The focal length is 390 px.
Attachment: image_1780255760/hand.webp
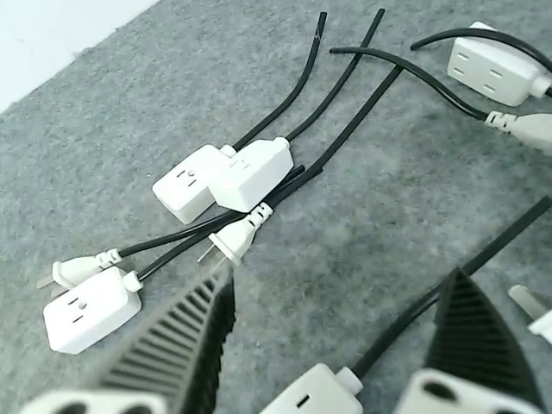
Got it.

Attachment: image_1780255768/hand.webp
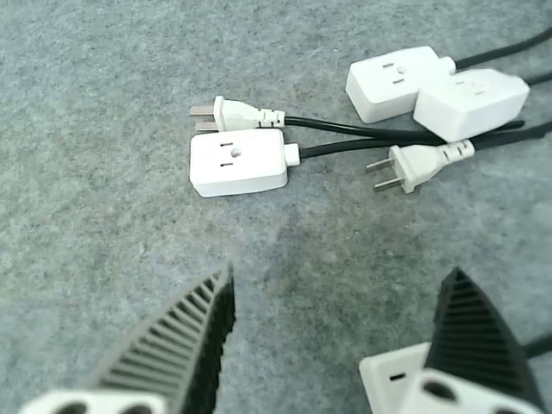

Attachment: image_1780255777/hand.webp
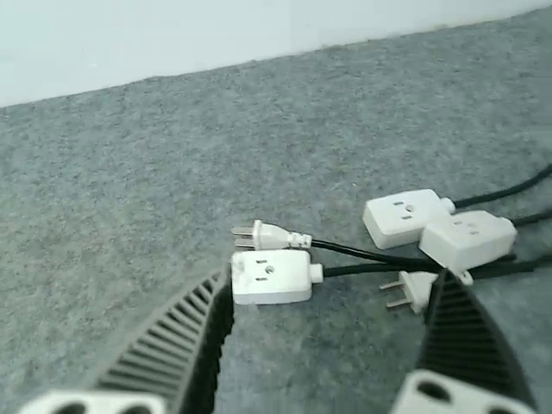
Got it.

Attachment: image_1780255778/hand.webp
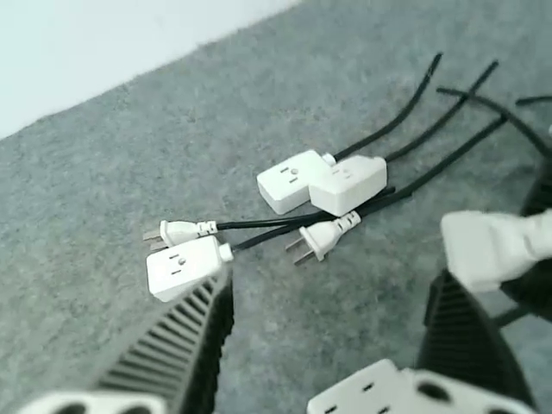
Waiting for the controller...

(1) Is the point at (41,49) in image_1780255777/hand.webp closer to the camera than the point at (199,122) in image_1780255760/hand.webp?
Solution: Nope.
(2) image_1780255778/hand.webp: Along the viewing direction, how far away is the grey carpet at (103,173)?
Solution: Approximately 33.9 cm.
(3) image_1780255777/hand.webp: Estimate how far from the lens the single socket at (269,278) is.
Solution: Approximately 23.2 cm.
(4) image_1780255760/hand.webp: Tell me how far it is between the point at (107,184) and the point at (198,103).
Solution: Approximately 9.1 cm.
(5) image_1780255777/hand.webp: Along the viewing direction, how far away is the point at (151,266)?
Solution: Approximately 26.9 cm.
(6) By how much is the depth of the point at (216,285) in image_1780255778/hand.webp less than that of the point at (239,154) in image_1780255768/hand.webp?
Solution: 9.1 cm.
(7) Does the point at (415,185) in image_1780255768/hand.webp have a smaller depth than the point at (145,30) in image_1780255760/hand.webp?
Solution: Yep.
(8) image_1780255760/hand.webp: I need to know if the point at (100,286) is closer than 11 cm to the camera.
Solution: Nope.
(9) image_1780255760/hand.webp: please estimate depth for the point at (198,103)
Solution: Approximately 29.9 cm.
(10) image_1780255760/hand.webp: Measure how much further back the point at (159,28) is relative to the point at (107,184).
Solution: Approximately 7.9 cm.
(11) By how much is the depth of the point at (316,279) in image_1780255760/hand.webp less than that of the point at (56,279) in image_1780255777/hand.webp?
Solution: 6.4 cm.
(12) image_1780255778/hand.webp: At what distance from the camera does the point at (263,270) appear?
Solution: Approximately 25.4 cm.
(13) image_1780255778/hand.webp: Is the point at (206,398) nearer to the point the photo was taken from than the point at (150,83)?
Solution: Yep.
